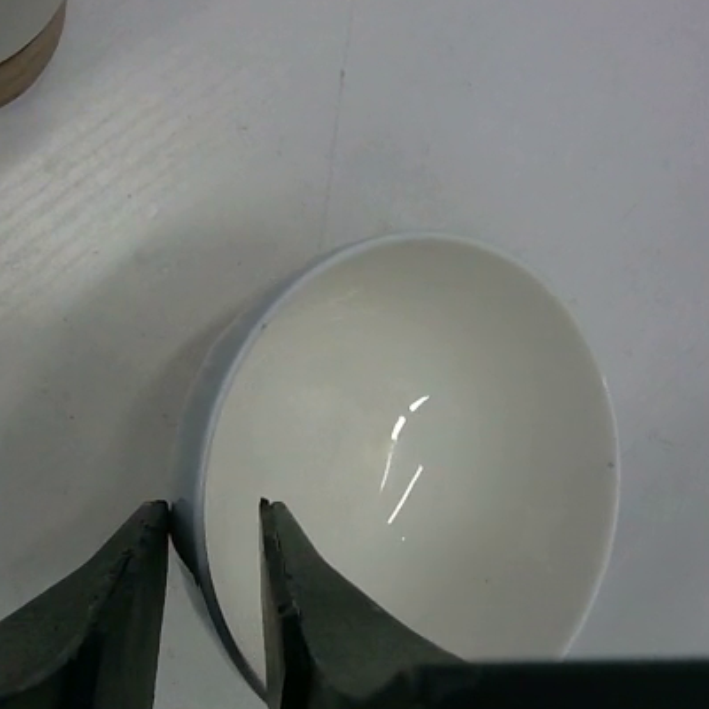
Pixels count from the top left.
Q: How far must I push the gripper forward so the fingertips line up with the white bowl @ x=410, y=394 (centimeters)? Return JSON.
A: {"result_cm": 5.2}
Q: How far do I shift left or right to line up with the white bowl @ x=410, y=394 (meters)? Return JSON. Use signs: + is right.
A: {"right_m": 0.052}
